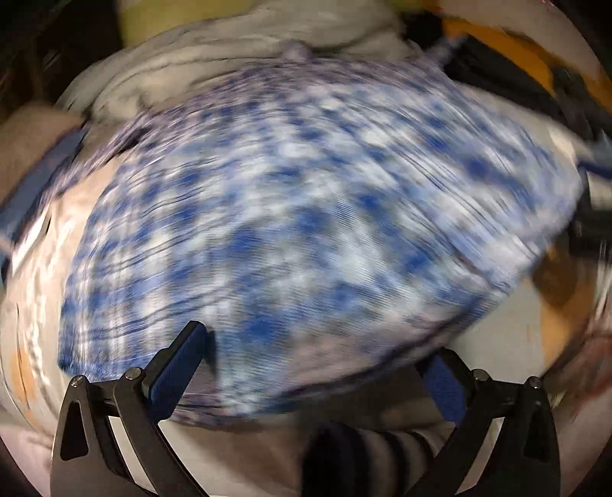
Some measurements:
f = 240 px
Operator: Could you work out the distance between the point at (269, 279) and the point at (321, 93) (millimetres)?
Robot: 275 millimeters
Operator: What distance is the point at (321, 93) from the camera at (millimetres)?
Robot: 261 millimeters
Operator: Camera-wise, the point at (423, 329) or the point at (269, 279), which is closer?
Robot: The point at (423, 329)
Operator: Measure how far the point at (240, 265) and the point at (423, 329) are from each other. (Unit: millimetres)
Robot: 95 millimeters
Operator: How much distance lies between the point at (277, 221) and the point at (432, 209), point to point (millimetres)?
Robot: 95 millimeters
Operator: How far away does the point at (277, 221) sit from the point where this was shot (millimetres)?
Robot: 136 millimeters
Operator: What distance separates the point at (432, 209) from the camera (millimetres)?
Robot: 128 millimeters
